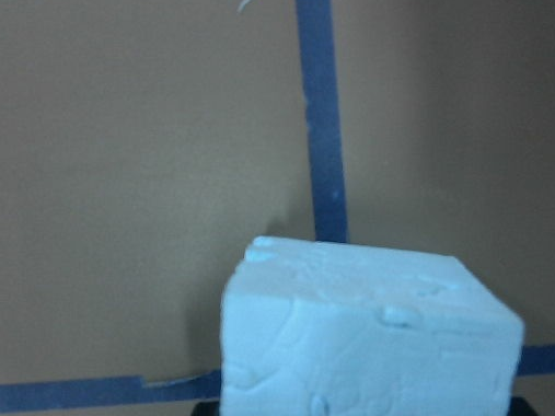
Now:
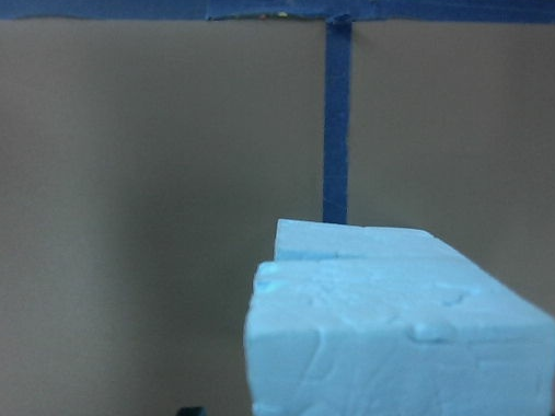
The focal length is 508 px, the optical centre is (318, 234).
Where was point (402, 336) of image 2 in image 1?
moved
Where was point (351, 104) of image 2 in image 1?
out of view
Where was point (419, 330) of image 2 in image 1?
moved
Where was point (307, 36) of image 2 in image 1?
out of view
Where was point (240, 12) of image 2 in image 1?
out of view
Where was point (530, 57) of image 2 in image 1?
out of view
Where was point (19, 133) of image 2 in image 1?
out of view
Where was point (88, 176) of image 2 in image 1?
out of view
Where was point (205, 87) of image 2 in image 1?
out of view
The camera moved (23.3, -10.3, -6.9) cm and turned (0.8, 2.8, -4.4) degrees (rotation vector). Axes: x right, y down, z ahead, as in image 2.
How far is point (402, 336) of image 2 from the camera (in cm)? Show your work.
Same point in image 1: it moved, so can't triangulate
Estimated depth ≈ 10.1 cm
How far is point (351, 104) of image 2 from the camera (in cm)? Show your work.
Same point in image 1: out of view, so can't triangulate
Estimated depth ≈ 20.2 cm
